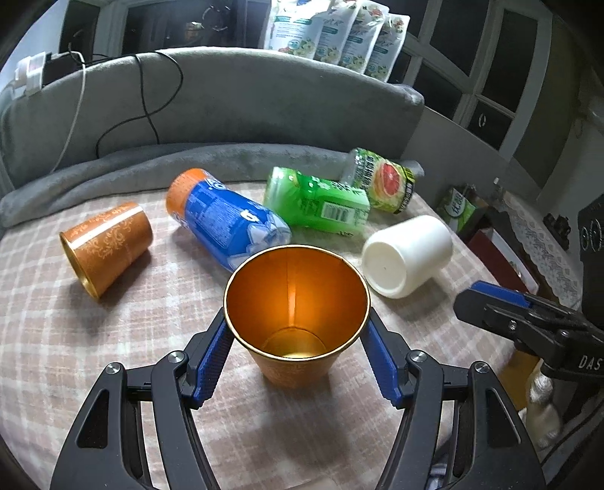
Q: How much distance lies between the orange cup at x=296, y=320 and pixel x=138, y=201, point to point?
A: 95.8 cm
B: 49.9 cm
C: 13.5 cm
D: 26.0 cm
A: D: 26.0 cm
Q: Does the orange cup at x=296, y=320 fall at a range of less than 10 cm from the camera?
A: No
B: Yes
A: A: No
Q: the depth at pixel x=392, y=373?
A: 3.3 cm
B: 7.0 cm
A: B: 7.0 cm
